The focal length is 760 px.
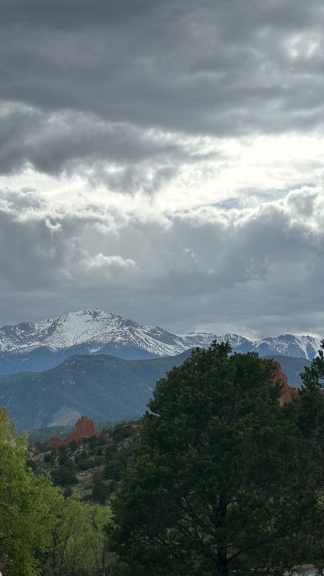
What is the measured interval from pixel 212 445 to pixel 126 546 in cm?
957

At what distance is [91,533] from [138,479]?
22.9 meters

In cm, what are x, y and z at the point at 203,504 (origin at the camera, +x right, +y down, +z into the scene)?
(284, 1483, 5184)

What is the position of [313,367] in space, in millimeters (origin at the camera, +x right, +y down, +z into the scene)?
(11834, 6171, 59094)

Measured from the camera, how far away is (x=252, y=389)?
56.4 meters

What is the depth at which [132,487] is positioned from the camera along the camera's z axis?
5488 cm

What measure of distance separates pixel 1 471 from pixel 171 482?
40.1ft

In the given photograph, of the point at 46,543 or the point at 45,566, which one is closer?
the point at 46,543

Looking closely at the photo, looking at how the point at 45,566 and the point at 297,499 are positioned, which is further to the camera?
the point at 45,566

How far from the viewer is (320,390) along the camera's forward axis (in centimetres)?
5869

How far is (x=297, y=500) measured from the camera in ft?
173

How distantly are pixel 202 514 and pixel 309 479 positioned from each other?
26.5 feet

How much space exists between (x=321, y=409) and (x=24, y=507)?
75.2ft

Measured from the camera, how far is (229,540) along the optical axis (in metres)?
51.1

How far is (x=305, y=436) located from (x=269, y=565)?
10.0 m

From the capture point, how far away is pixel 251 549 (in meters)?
51.6

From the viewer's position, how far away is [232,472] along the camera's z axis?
5250 centimetres

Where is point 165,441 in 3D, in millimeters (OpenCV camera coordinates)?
(224, 11195, 55156)

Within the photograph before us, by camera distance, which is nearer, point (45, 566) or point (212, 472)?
point (212, 472)

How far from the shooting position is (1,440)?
57906 millimetres

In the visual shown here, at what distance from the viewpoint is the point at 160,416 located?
187 ft
